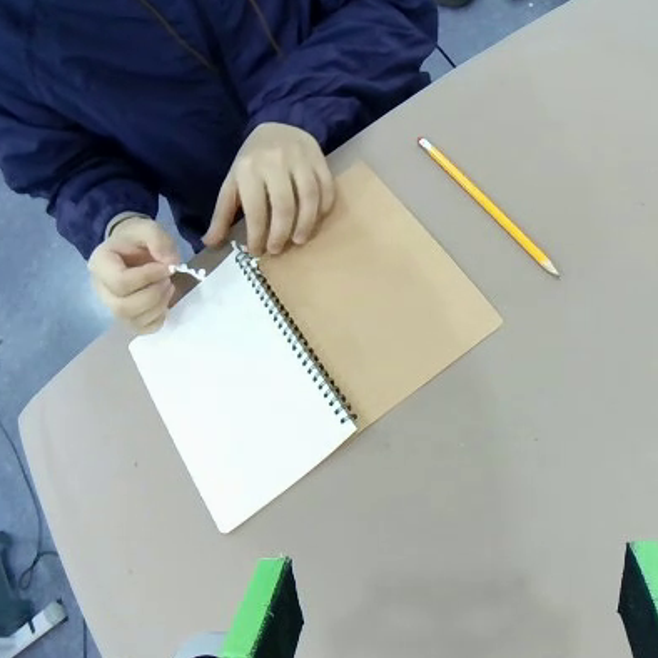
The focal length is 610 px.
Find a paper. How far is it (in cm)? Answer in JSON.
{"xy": [249, 420], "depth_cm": 48.3}
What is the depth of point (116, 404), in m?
0.53
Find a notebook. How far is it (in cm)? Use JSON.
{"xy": [288, 351], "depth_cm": 48.9}
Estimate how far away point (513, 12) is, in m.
1.65
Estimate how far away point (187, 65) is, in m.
0.50
